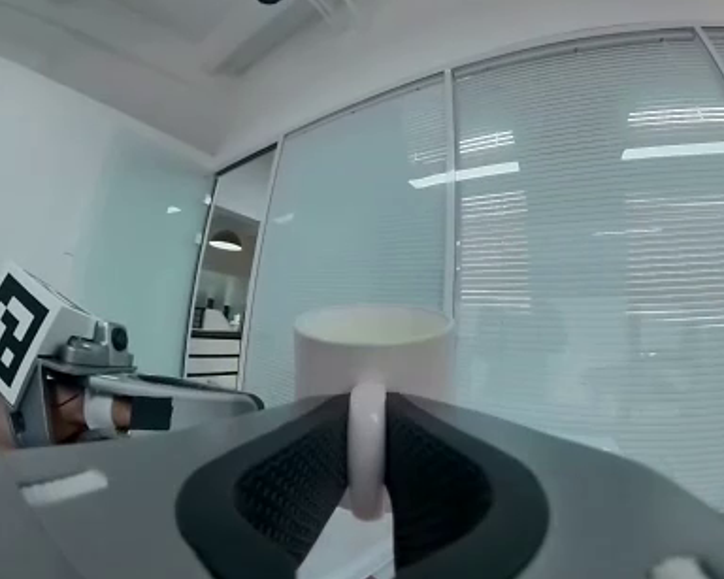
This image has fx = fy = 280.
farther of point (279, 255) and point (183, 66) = point (183, 66)
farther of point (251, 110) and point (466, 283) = point (251, 110)
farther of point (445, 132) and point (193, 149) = point (193, 149)
